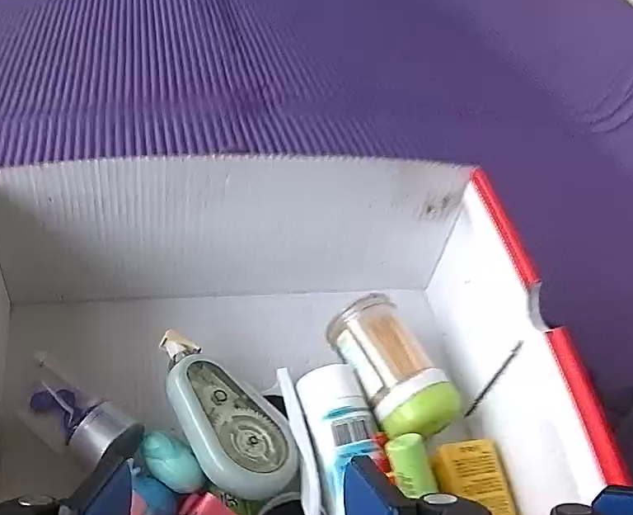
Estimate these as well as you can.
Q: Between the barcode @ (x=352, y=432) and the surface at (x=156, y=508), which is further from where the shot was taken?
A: the barcode @ (x=352, y=432)
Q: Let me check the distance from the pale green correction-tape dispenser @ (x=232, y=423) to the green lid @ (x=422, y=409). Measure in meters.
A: Roughly 0.097 m in a straight line.
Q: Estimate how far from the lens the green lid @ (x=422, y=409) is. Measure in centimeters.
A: It's about 30.8 cm away.
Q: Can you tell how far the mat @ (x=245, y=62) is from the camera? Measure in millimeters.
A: 672 mm, roughly.
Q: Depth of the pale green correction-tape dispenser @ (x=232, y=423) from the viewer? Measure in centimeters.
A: Maybe 28.8 cm.
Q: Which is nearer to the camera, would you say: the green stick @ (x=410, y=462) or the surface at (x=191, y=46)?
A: Going with the green stick @ (x=410, y=462).
